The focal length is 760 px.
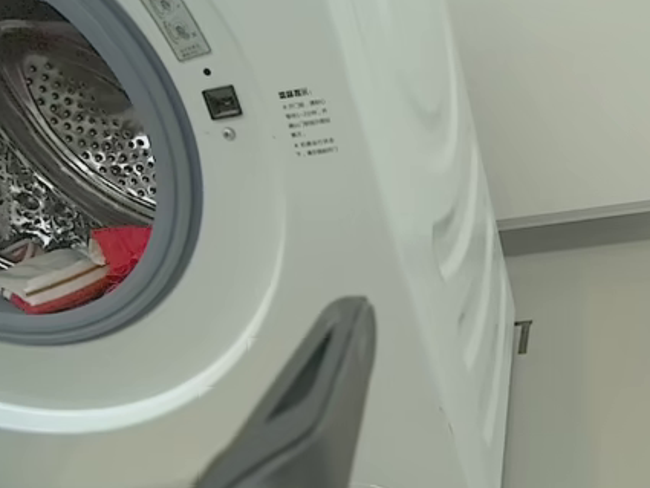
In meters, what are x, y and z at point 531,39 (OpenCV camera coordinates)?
(0.271, -0.276, 0.988)

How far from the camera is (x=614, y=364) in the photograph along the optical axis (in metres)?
0.868

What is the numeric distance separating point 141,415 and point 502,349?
403mm

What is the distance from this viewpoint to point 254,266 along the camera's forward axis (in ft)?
1.839

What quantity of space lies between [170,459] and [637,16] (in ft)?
2.485

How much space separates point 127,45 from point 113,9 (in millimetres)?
22

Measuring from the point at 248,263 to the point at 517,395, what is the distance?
0.448m

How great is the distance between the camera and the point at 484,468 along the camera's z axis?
2.113 ft

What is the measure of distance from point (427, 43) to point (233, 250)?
0.278 m

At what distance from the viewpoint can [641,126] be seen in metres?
1.011

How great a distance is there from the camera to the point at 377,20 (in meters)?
0.531

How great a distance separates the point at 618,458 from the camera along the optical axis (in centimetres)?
74.0

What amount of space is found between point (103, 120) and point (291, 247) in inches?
15.92

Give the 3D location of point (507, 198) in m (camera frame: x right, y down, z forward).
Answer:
(0.270, -0.071, 1.127)

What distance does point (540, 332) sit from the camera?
97.2 centimetres

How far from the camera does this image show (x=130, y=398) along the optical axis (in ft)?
2.143

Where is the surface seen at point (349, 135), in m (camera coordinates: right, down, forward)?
(0.015, -0.068, 0.480)

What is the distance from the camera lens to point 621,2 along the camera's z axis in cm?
93.0
